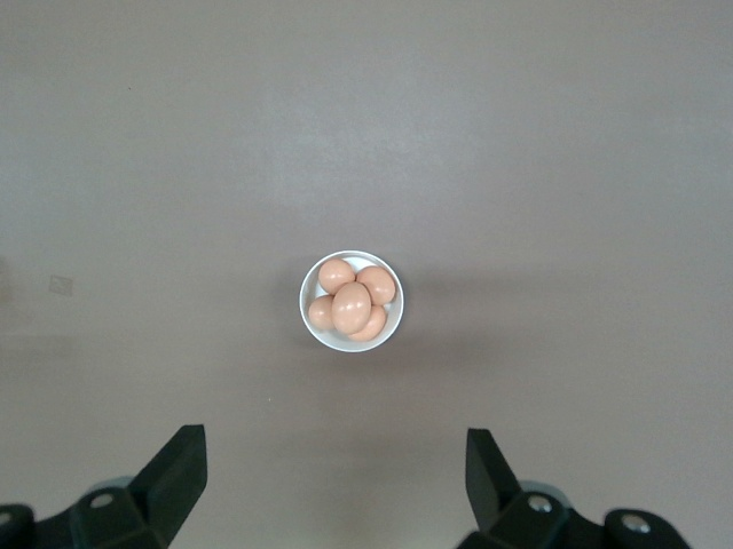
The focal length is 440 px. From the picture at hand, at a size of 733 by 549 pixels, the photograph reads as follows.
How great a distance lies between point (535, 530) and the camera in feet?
0.314

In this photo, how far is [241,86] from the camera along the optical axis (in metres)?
0.518

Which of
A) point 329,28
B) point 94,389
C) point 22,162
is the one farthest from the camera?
point 94,389

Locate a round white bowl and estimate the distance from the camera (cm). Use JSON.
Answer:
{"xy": [313, 313], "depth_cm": 50.9}

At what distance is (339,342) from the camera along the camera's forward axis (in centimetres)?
52.5

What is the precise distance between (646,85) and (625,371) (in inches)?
13.68

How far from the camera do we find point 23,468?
60.5 cm

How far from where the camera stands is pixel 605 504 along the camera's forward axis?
595mm

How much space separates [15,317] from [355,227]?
1.502 feet

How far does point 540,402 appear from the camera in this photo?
57.3 cm

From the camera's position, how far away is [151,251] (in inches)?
21.72

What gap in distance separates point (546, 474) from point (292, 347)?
14.95 inches

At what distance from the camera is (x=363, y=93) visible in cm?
51.5

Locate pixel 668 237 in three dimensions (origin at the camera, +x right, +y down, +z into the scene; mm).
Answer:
(364, -48, 534)

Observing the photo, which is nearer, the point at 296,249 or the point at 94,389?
the point at 296,249

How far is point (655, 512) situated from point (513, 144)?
0.530 metres

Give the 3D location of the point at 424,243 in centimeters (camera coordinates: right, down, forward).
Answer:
(6.7, -4.1, 54.3)

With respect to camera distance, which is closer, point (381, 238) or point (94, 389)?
point (381, 238)
